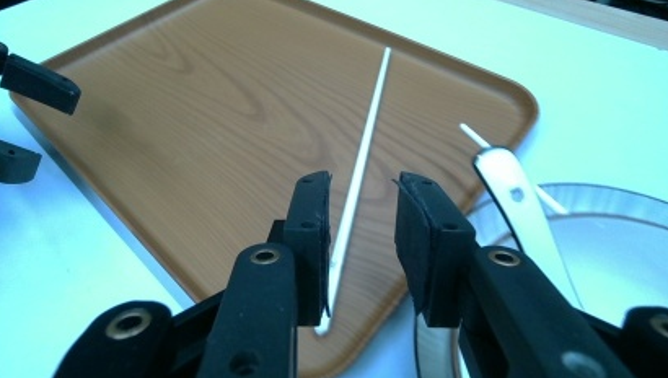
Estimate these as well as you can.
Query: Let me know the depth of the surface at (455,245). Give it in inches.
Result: 2.9 inches
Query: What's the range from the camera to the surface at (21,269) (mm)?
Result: 217 millimeters
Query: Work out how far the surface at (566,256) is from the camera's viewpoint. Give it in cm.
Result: 14.3 centimeters
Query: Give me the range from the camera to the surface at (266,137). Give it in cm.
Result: 26.7 centimeters
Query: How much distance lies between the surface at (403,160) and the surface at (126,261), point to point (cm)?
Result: 19.0 centimeters
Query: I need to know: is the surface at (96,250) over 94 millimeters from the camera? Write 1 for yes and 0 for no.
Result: 1
